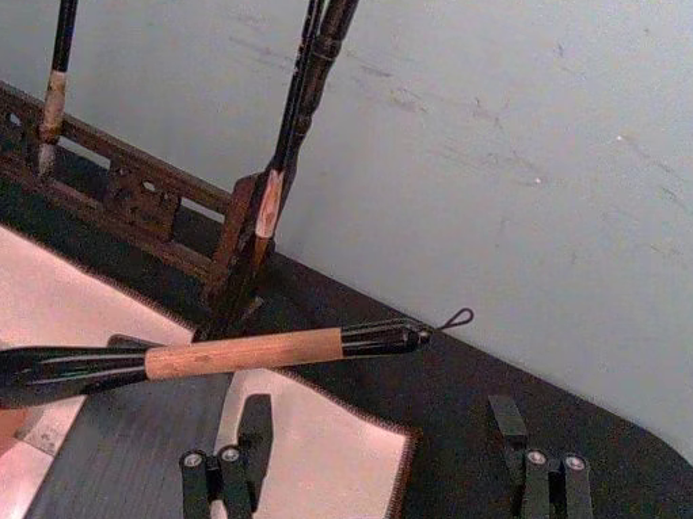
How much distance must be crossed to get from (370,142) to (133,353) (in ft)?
0.881

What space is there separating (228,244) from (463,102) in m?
0.214

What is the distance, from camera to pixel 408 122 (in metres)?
0.417

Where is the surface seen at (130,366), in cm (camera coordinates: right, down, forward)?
(-8.9, 4.4, 22.3)

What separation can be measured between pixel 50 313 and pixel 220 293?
11.3 cm

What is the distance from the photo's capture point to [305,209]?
47.0 cm

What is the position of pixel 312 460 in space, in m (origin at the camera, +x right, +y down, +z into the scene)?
(-0.019, 0.113, 0.303)

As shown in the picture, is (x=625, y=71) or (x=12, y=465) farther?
(x=625, y=71)

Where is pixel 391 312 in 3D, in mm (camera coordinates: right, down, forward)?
(39, 46, 465)

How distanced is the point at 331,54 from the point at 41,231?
25.8cm

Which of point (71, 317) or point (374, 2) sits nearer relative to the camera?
point (71, 317)

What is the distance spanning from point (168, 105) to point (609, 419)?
462 millimetres

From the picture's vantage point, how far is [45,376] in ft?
0.742

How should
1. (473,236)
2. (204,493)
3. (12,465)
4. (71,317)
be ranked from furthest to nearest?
(473,236) > (71,317) > (12,465) > (204,493)

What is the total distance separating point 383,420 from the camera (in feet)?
1.128

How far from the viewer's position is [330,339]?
0.218 metres

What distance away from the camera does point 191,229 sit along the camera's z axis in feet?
1.568

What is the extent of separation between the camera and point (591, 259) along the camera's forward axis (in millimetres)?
416

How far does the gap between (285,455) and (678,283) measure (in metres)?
0.321

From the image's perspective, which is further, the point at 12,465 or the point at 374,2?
the point at 374,2

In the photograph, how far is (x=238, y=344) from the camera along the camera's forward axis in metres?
0.223

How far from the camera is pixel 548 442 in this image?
1.275 ft

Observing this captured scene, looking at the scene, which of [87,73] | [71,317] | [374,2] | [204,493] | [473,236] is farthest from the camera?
[87,73]
